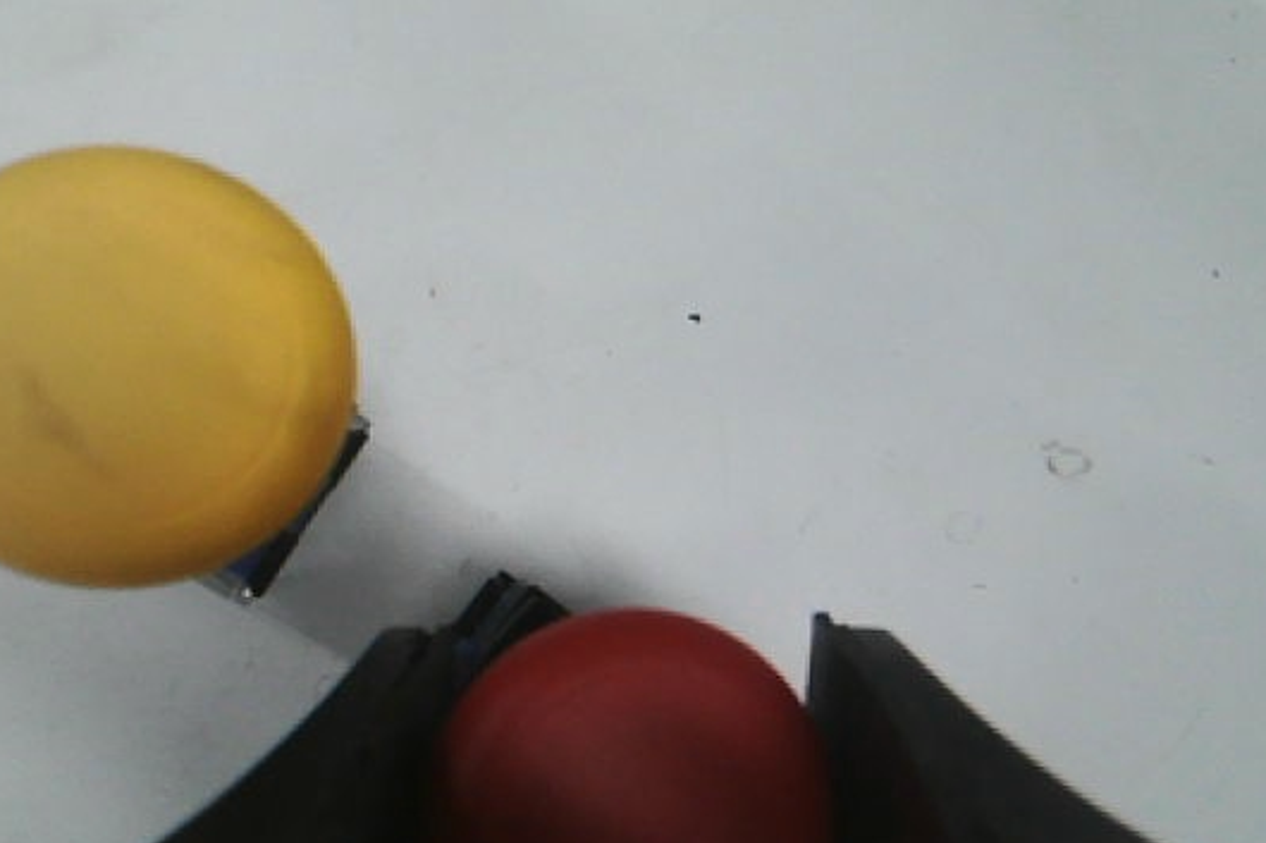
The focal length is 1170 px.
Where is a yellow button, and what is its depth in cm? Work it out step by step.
Position in the image: (111, 337)
Edges: (112, 149), (112, 583)
Apparent size = 583 - 149 = 434 px
True size ≈ 3.7 cm
Distance from the camera = focal length · true size / apparent size = 1170 · 3.7 / 434 = 10.0 cm
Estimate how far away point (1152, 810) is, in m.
0.202
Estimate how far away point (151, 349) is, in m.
0.099
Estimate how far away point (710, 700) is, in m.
0.106
